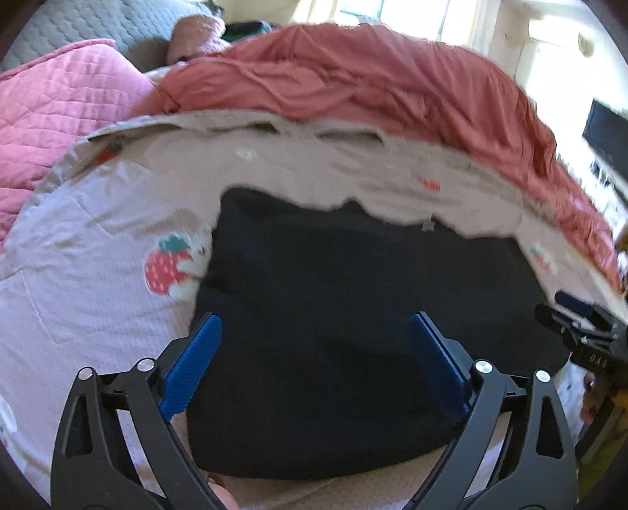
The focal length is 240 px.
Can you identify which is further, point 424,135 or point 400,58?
point 424,135

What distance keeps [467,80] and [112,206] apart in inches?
31.67

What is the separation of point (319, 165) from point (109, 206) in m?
0.308

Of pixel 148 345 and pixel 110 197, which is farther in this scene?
pixel 110 197

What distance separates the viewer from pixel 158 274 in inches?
7.11

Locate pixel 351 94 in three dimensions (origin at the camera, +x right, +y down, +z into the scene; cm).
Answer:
(8.5, -36.1, 46.0)

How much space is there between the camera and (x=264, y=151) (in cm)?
36.6

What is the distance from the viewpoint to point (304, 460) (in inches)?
3.70

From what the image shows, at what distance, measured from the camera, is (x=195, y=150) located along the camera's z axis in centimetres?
32.9

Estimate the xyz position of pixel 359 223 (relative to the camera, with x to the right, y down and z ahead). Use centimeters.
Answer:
(4.3, -2.9, 22.4)

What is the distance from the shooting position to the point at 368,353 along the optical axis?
14.1 centimetres

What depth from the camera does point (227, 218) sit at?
0.609 feet

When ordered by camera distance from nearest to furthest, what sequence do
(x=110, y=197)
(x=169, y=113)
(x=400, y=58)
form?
(x=110, y=197)
(x=400, y=58)
(x=169, y=113)

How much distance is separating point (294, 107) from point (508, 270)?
47.5cm

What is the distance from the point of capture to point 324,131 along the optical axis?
448 mm

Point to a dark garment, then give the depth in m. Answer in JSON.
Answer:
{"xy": [354, 314], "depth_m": 0.160}

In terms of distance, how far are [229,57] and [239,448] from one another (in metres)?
0.832

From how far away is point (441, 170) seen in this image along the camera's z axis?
46.3 centimetres
